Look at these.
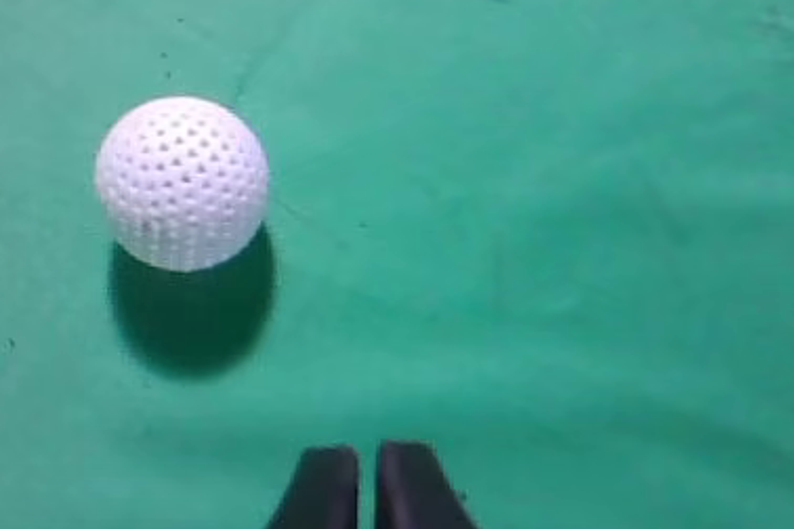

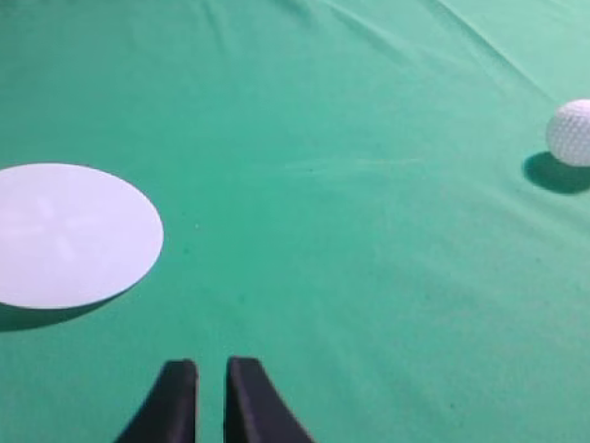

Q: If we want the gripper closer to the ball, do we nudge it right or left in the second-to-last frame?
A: Left
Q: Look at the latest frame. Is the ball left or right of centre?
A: Right
